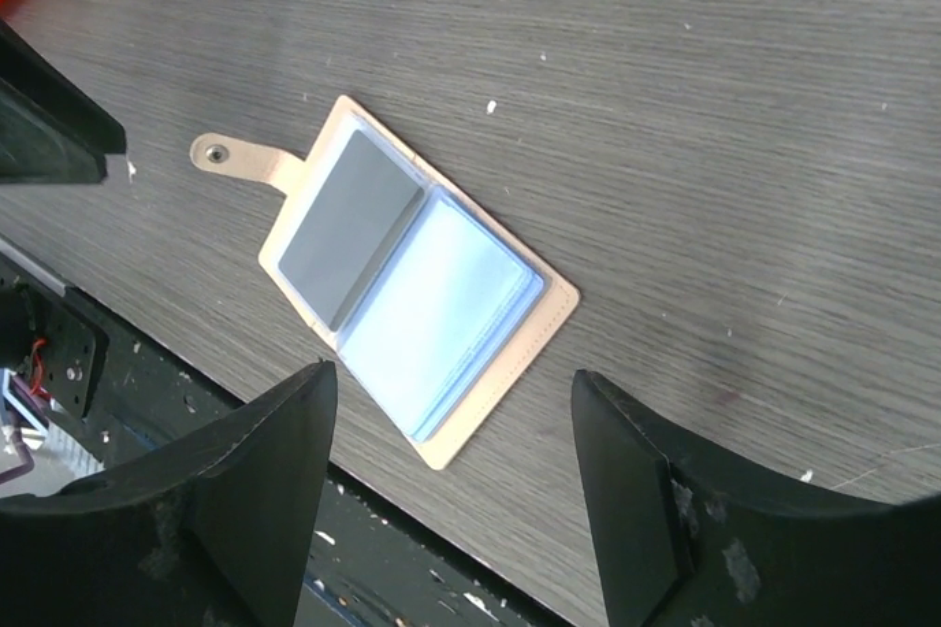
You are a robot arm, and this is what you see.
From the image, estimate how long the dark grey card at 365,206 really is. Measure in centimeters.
Roughly 8.4 centimetres.
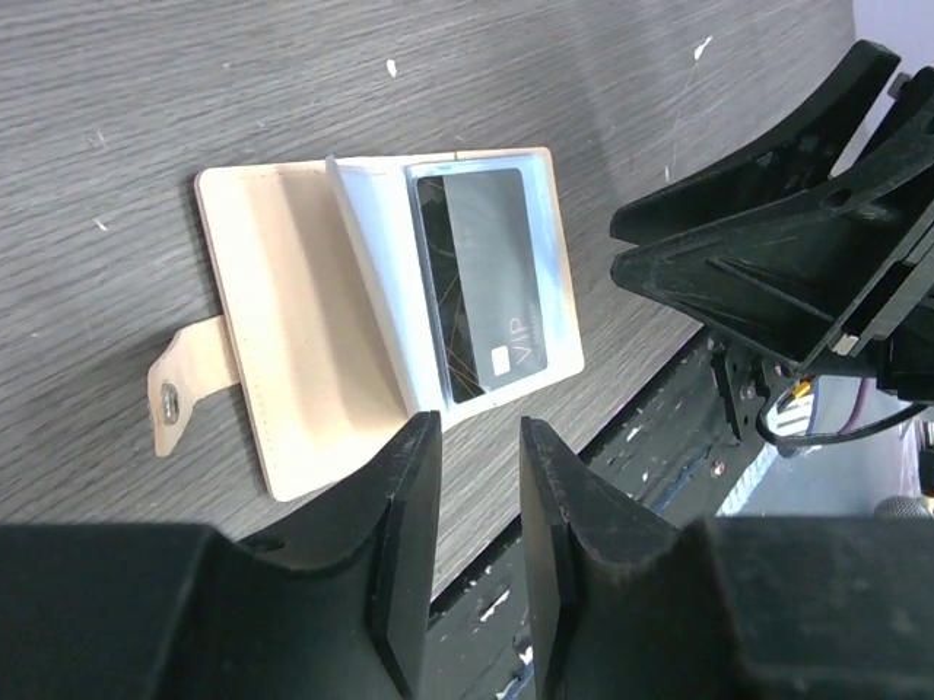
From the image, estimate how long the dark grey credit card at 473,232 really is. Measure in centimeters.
Roughly 8.6 centimetres.
